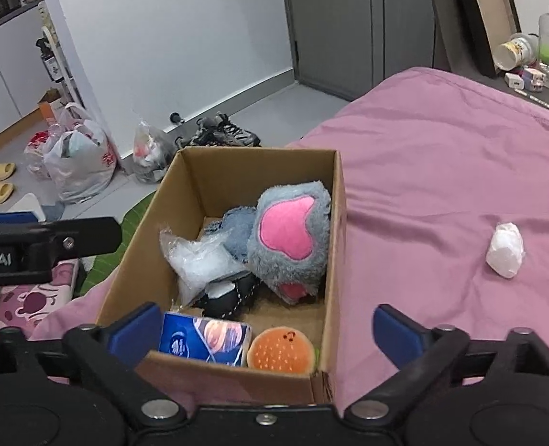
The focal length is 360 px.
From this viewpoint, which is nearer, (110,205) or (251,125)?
(110,205)

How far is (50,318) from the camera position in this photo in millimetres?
330

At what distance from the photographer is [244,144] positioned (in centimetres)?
124.6

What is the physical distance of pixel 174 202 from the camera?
33.1 centimetres

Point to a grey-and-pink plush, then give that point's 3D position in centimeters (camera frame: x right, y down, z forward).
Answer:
(292, 236), at (1.4, 1.0, 28.0)

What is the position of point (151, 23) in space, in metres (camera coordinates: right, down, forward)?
(-0.438, -0.720, 1.089)

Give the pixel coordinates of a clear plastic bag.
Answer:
[196,262]

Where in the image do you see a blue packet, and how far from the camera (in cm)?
(203,339), 27.1 cm

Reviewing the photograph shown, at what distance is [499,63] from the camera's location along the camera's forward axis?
0.645 metres

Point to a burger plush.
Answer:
(281,349)

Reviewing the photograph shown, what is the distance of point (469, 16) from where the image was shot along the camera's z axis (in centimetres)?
60.3

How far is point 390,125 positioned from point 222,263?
0.319 m

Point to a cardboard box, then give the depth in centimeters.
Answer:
(336, 212), 26.1 centimeters

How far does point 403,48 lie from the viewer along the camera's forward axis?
1.146 meters

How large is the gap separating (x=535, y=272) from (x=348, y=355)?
8.28 inches

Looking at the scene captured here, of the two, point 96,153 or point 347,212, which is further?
point 96,153

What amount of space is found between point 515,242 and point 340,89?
54.88 inches

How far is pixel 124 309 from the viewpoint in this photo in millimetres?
251

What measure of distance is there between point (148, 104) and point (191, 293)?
3.788 feet

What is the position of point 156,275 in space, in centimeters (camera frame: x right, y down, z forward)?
(-10.3, 4.6, 29.8)

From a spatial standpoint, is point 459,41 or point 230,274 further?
point 459,41

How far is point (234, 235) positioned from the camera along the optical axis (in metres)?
0.345

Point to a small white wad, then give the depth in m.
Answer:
[506, 249], 0.281 m
